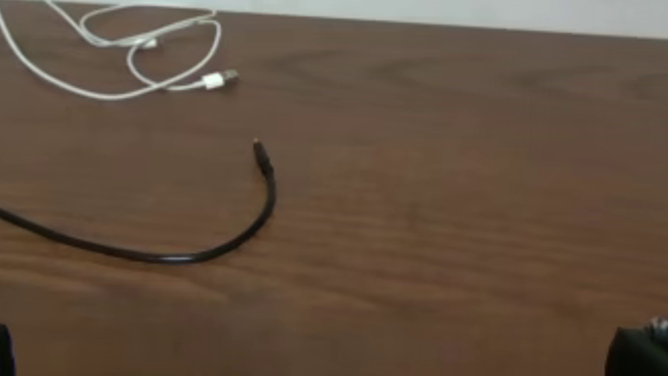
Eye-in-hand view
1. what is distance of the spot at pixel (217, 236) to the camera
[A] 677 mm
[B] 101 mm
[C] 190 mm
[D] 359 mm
D
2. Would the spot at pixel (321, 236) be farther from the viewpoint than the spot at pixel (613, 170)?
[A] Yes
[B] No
B
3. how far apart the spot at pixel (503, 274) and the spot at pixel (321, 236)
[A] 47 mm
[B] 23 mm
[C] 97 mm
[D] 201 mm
C
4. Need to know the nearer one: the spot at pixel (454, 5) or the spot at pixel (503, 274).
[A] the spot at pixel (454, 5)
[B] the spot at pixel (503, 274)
B
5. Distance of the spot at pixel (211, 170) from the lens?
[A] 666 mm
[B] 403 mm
B
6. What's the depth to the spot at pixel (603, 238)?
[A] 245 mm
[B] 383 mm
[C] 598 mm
B
